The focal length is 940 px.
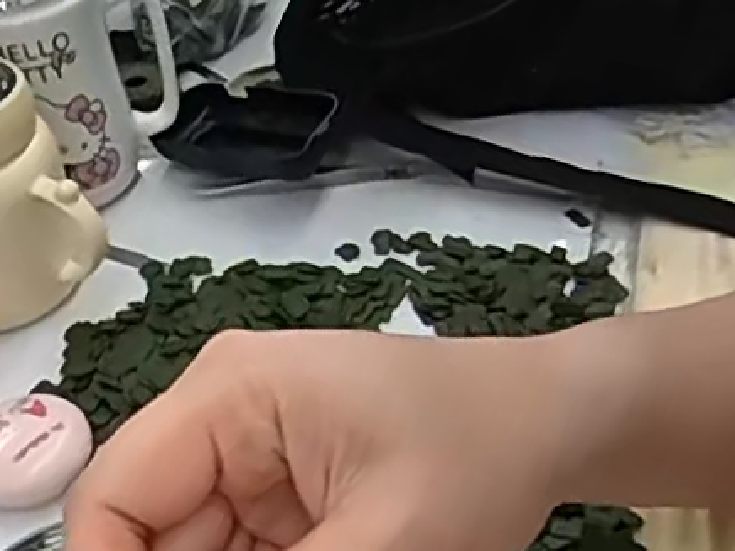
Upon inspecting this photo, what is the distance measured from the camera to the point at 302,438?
0.628ft

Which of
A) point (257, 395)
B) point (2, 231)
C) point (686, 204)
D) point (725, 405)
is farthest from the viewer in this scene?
point (686, 204)

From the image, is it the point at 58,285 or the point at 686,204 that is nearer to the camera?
the point at 58,285

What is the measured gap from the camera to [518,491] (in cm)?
20.2

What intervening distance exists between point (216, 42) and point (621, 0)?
0.242 m

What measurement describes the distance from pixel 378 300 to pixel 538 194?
0.110 meters

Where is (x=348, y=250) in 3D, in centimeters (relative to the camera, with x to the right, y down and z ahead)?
(-1.0, -1.2, 46.2)

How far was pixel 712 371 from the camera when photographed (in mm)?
261

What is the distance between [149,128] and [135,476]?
349 mm

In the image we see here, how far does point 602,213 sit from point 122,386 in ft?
0.820

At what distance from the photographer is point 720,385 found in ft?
0.856

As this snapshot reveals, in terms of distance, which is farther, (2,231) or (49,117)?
(49,117)

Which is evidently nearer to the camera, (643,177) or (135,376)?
(135,376)

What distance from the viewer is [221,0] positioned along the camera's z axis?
59.2 cm

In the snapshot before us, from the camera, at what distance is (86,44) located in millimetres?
436

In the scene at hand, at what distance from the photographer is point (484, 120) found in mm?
556

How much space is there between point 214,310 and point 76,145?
113 mm

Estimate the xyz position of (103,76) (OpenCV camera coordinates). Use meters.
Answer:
(-0.131, -0.099, 0.462)

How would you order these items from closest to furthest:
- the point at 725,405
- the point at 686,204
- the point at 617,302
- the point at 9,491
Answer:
the point at 725,405
the point at 9,491
the point at 617,302
the point at 686,204

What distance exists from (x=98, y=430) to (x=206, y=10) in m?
0.325

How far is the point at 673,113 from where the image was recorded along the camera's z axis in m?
0.541

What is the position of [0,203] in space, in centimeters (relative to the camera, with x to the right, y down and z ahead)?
(-15.3, -3.0, 38.4)

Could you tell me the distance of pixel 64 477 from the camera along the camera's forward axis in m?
0.350
